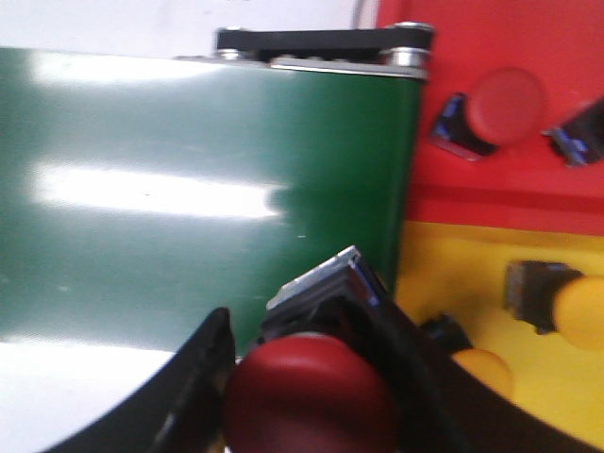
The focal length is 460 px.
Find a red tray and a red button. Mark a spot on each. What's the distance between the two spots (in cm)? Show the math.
Red tray: at (490, 188), depth ≈ 30.1 cm
Red button: at (307, 396), depth ≈ 8.4 cm
Difference in the image plane ≈ 13.0 cm
Depth difference = 30.1 - 8.4 = 21.7 cm
Distance = √(difference in the image plane² + depth difference²) = √(13.0² + 21.7²) = 25.3 cm
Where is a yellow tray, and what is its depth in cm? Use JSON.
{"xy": [473, 283], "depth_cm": 30.4}
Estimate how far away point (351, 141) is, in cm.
23.5
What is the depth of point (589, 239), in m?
0.293
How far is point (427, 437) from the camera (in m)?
0.074
